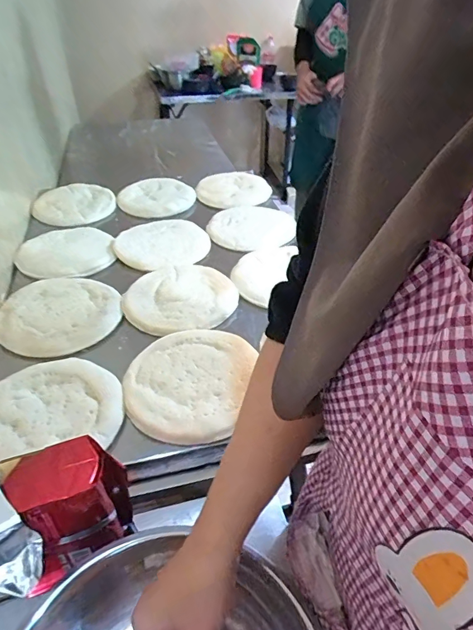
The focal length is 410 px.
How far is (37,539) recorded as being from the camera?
0.36 m

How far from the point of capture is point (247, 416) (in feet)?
1.07

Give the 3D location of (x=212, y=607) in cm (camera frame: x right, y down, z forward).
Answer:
(-1.7, 21.0, 29.4)

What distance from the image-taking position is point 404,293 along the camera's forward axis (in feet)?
0.57

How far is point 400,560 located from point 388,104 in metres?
0.19

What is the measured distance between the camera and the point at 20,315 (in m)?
0.69

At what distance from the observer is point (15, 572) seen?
347 mm

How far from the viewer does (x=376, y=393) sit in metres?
0.18

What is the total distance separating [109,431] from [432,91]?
490 mm

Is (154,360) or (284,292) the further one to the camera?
(154,360)

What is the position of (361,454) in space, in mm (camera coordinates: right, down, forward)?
(59, 65, 192)

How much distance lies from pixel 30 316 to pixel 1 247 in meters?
0.33

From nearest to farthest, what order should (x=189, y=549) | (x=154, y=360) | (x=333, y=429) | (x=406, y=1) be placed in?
(x=406, y=1) < (x=333, y=429) < (x=189, y=549) < (x=154, y=360)

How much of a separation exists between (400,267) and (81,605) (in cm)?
41.8

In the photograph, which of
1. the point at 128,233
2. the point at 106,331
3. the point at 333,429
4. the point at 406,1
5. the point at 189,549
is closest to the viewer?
the point at 406,1

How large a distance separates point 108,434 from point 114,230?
23.86 inches

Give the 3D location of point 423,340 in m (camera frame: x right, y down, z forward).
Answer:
(0.071, 0.010, 0.155)

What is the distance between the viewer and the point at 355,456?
0.20 meters

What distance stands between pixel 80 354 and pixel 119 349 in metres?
0.06

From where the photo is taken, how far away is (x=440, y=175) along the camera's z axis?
0.15 metres

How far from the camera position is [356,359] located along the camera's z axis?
194 millimetres

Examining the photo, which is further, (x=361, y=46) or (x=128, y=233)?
(x=128, y=233)

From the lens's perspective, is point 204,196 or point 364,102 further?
point 204,196
